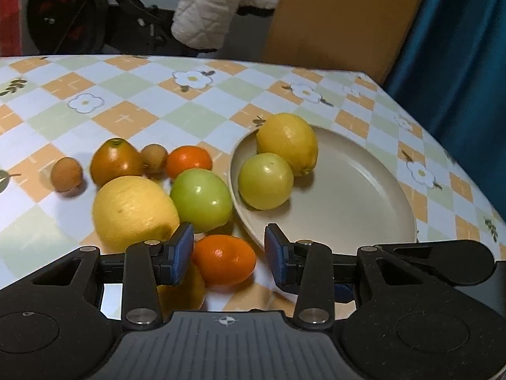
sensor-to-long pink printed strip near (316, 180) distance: long pink printed strip not found
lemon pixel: (287, 142)
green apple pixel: (201, 195)
